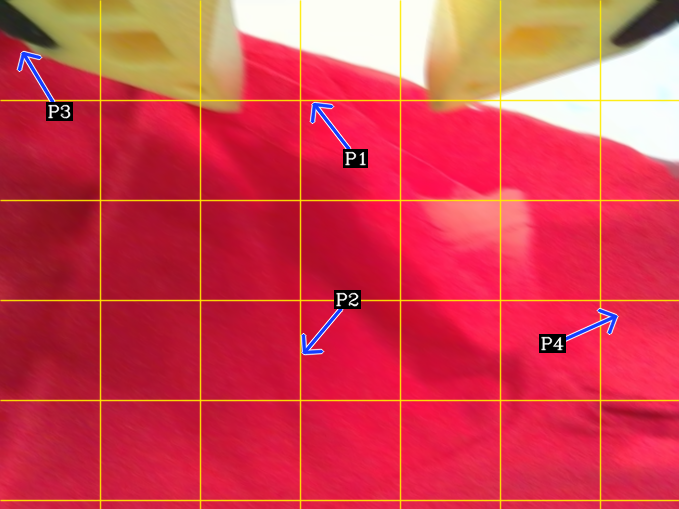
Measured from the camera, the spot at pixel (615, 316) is 20.5 centimetres away.
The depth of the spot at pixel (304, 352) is 16.4 centimetres.
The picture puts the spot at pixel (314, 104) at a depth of 16.1 centimetres.
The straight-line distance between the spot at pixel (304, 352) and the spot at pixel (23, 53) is 14.5 centimetres.
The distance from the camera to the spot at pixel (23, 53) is 14.4 centimetres.
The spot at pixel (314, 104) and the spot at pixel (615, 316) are 17.3 centimetres apart.
